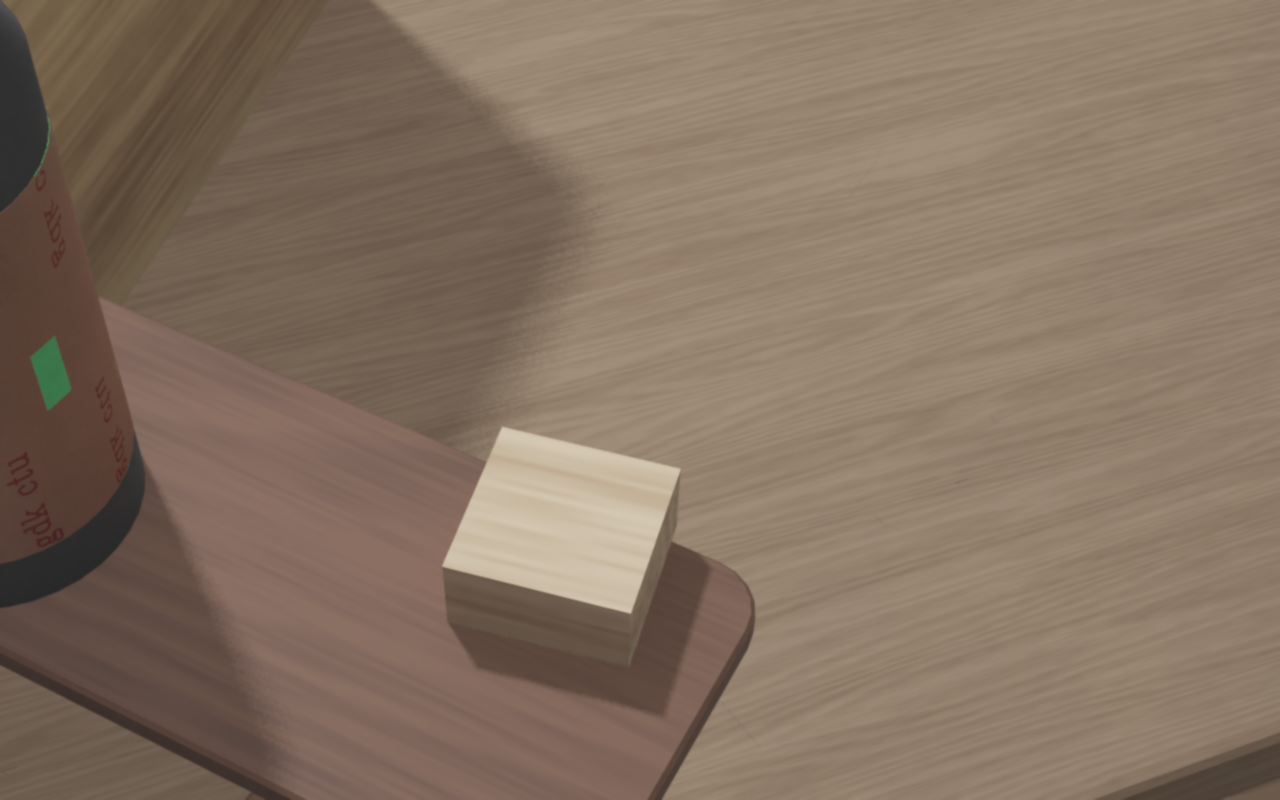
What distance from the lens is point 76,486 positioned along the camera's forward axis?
39.0cm

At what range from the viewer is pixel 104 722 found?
548mm

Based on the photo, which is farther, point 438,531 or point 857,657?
point 857,657

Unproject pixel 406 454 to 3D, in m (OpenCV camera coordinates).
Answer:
(-0.053, 0.012, 0.433)

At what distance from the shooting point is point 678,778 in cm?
54.1

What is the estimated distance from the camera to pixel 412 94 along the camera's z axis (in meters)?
0.729

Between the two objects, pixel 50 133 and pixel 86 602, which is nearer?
pixel 50 133

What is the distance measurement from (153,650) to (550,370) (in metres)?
0.260

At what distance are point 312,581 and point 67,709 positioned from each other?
0.582 feet

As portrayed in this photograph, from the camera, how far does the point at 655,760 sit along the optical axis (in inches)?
15.08

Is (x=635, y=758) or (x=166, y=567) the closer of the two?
(x=635, y=758)

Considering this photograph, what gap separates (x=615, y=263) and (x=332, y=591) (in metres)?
0.285

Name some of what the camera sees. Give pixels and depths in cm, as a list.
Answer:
- block [562, 546]: 39.2 cm

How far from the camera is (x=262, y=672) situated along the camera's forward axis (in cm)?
39.4

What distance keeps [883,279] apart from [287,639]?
328 millimetres

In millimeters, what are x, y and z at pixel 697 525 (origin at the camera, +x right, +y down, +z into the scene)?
(18, 39, 599)

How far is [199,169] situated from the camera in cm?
68.7

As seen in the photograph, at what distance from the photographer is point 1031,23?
76.6 centimetres
